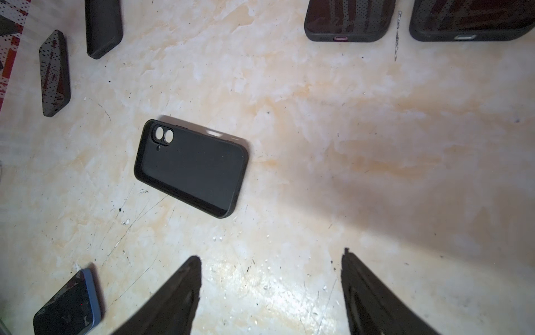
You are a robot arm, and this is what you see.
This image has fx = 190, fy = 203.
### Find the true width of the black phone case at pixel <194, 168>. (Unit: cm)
around 7.5 cm

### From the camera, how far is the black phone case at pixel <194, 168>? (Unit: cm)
around 21.6 cm

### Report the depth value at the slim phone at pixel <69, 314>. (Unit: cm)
around 24.8 cm

